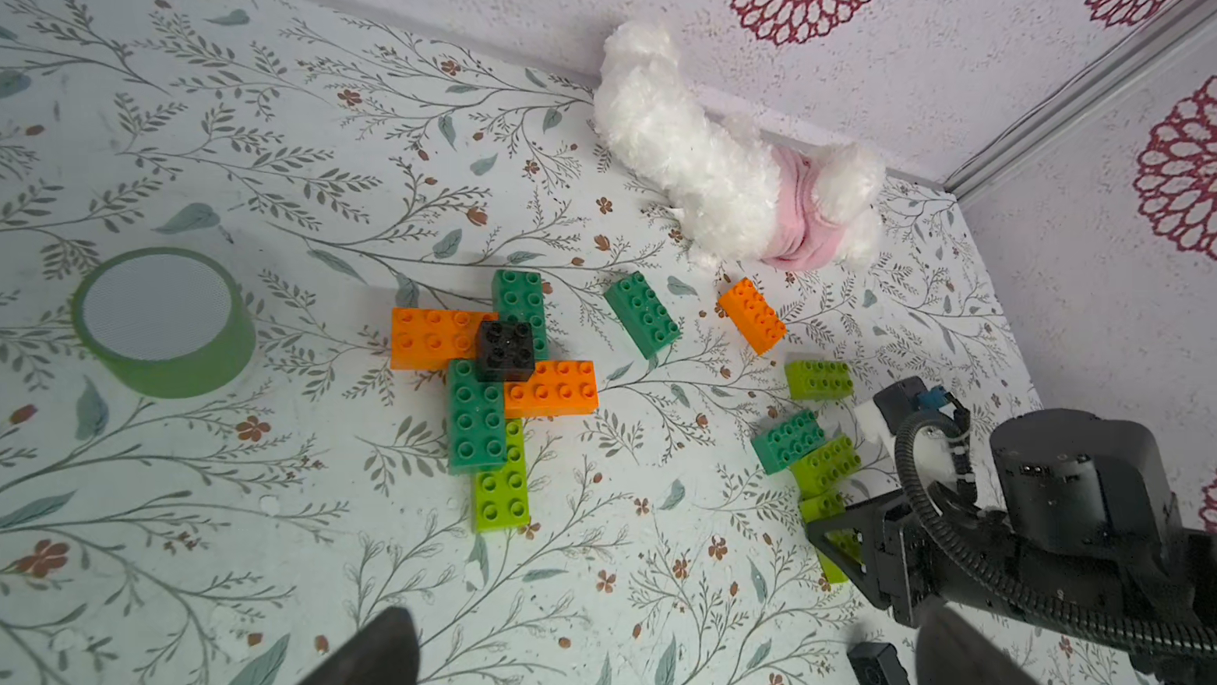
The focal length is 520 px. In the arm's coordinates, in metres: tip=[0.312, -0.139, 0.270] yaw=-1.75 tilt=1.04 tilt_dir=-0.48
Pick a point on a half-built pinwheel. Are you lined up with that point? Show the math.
Half-built pinwheel: at (496, 375)
Going straight down, the gripper lands at: (470, 638)
Gap right in the picture ≈ -0.015 m (measured parallel to the ground, though from here the point appears right of the landing spot)
Gap up in the picture ≈ 0.135 m
Picture right, in the arm's axes = (cos(yaw), sin(yaw)) = (cos(-1.75), sin(-1.75)) = (-0.178, -0.984)
Picture up, in the arm's axes = (-sin(yaw), cos(yaw)) = (0.984, -0.178)
Move = gap right × picture right + gap up × picture up = -0.015 × (-0.178, -0.984) + 0.135 × (0.984, -0.178) = (0.136, -0.009) m
New position = tip + move = (0.312, -0.139) + (0.136, -0.009) = (0.448, -0.148) m
Distance to move = √(0.136² + (-0.009)²) = 0.136 m
Lined up (within 0.02 m)? 0.136 ≥ 0.02, so no
